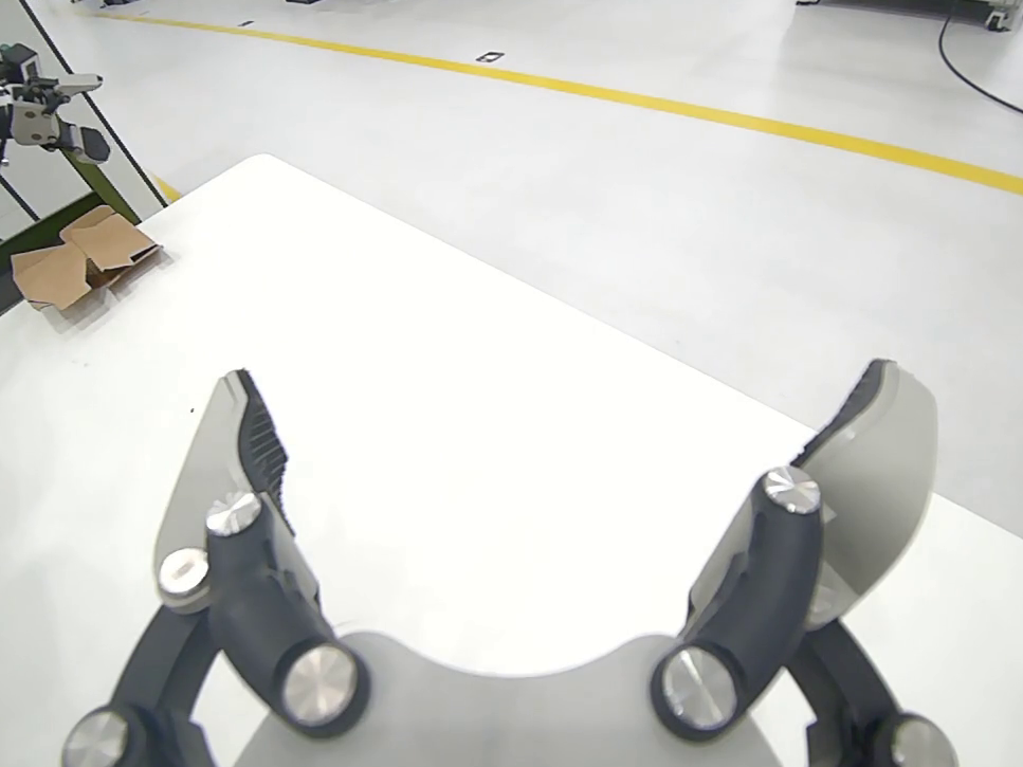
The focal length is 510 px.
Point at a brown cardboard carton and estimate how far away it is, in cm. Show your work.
Pixel: (101, 244)
Edges: (21, 293), (135, 226)
Span in pixels = √((135 - 21)² + (293 - 226)²) = 132 px
True span ≈ 14.1 cm
Distance from the camera = focal length · true span / span in pixels = 510 · 14.1 / 132 = 54.5 cm
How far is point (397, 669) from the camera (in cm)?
6.2
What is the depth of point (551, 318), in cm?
45.4
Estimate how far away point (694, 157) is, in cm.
170.2
